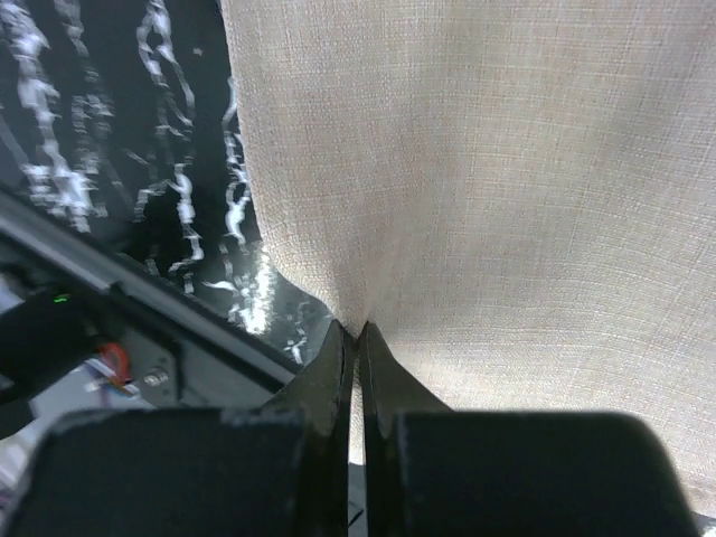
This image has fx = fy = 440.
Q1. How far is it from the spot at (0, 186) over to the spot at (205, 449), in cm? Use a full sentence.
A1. distance from the spot at (0, 186) to the spot at (205, 449) is roughly 38.3 cm

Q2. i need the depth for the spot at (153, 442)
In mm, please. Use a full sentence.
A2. The range from the camera to the spot at (153, 442) is 32 mm.

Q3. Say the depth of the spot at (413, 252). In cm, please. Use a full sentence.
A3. Along the camera's viewing axis, the spot at (413, 252) is 15.8 cm out.

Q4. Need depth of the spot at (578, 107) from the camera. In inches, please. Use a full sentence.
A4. The estimated depth of the spot at (578, 107) from the camera is 4.9 in.

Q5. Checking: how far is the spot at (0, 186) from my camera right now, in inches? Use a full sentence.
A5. The camera sees the spot at (0, 186) at a depth of 12.3 in.

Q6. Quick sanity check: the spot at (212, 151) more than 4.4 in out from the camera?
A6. Yes.

